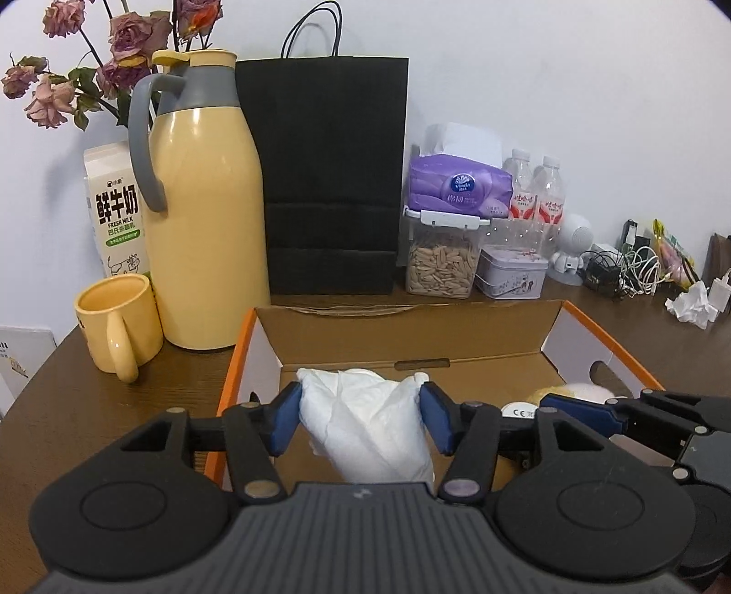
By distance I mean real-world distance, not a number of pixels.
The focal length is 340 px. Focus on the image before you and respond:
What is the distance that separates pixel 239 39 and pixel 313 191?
0.300m

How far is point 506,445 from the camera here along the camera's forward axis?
3.70 inches

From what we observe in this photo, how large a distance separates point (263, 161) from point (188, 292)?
0.200m

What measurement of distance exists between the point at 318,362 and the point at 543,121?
0.556 m

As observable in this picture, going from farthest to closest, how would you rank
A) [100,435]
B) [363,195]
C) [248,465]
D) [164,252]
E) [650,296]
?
[650,296] > [363,195] > [164,252] > [100,435] > [248,465]

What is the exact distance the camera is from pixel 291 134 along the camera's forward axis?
386 mm

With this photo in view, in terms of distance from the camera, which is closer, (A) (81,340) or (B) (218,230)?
(B) (218,230)

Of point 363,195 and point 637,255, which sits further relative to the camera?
point 637,255

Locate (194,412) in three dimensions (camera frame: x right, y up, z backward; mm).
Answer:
(-147, -93, -262)

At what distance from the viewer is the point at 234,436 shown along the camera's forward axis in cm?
8.1

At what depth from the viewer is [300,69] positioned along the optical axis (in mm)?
347

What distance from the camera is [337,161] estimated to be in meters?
0.403

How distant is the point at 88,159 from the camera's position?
298 millimetres

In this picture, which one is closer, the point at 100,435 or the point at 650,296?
the point at 100,435

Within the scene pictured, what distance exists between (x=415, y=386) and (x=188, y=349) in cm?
29.0

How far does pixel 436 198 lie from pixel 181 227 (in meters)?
0.301

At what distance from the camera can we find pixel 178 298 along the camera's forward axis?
1.016 ft

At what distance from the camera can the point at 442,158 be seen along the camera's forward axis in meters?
0.414

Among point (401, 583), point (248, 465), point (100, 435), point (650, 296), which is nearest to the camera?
point (401, 583)

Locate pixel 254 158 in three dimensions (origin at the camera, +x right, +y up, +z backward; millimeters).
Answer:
(-111, 150, -313)

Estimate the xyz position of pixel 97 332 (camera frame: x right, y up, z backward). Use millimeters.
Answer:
(-260, -27, -259)

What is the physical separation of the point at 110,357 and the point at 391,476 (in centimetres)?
30.9

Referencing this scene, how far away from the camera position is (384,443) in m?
0.126
